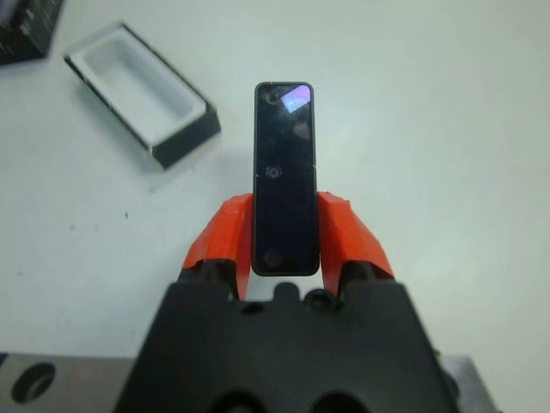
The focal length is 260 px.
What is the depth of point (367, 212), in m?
0.15
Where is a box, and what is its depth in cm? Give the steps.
Position in the image: (163, 109)
Edges: (117, 116), (171, 66)
Size in the image = sqrt((171 - 117)**2 + (116 - 66)**2) = 74 px
Actual size ~ 4.6 cm
Distance from the camera = focal length * actual size / size in the image = 260 * 4.6 / 74 = 16.2 cm
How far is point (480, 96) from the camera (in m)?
0.19
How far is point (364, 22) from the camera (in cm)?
20.7
